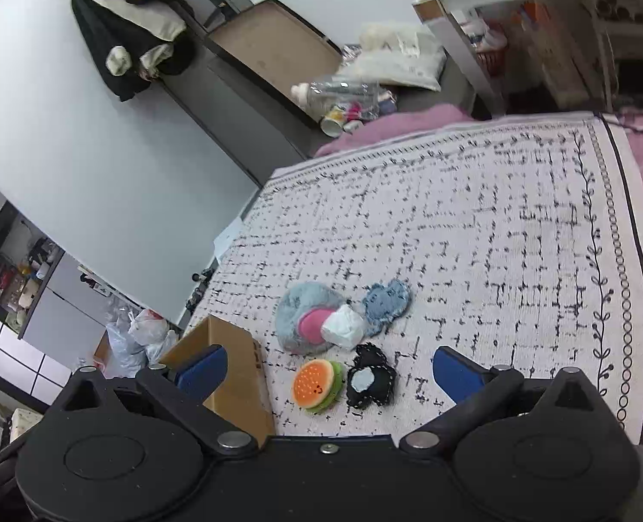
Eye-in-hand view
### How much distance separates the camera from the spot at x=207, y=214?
Depth: 1583mm.

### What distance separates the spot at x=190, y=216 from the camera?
It's 1515mm away.

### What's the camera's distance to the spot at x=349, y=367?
It's about 333mm away.

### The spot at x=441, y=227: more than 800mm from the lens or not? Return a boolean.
False

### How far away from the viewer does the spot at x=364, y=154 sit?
567mm or so.

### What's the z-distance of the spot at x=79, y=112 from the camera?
The camera is 1028mm from the spot at x=79, y=112.

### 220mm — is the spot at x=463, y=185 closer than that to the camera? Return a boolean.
False

